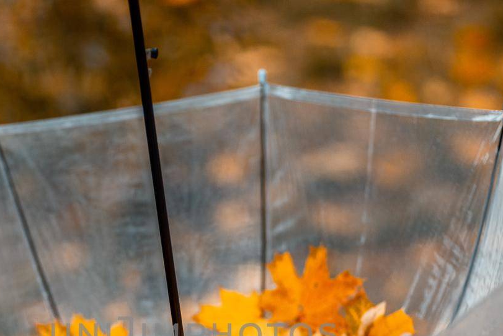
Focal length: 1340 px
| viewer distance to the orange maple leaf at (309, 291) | 159.7 cm |
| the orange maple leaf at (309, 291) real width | 12.1 cm |
